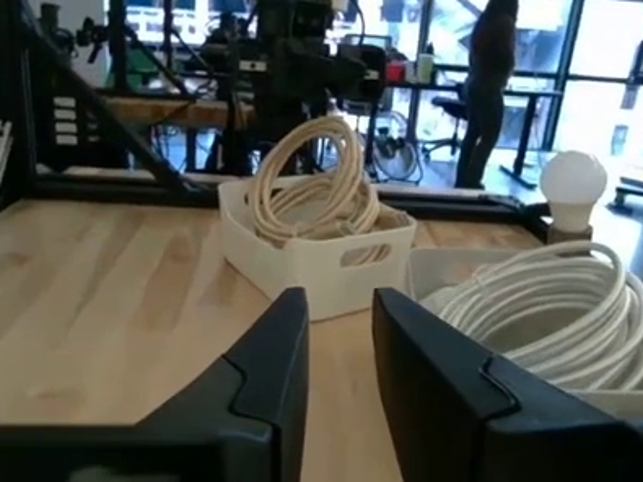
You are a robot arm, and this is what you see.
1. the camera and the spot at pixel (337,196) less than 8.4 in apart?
no
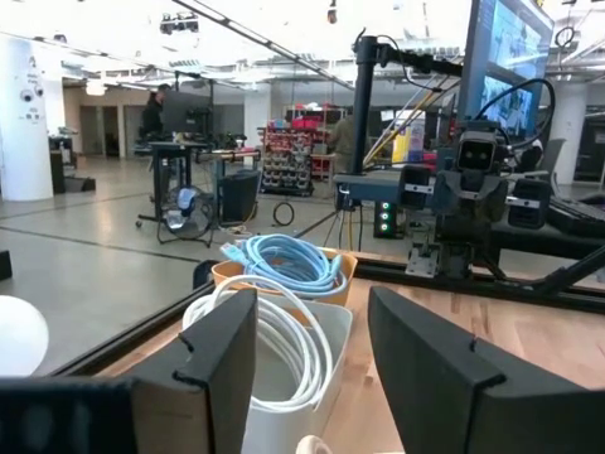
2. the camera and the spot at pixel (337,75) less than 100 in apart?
no
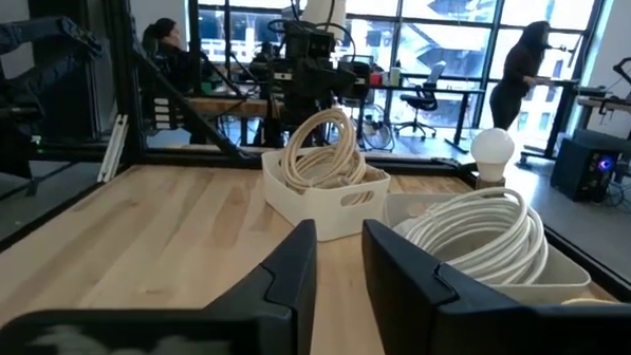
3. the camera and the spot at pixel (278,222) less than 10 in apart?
no
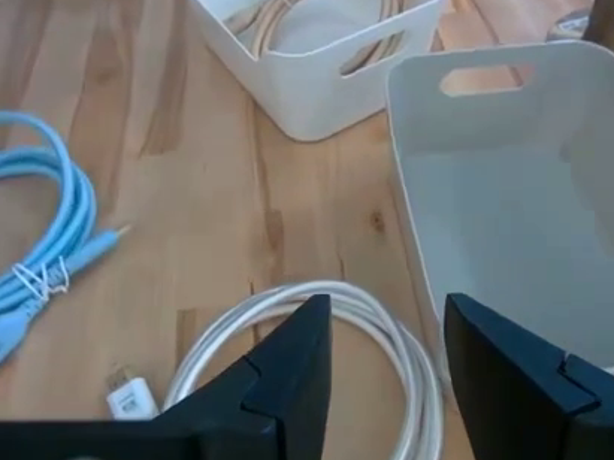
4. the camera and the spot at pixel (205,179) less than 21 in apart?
yes
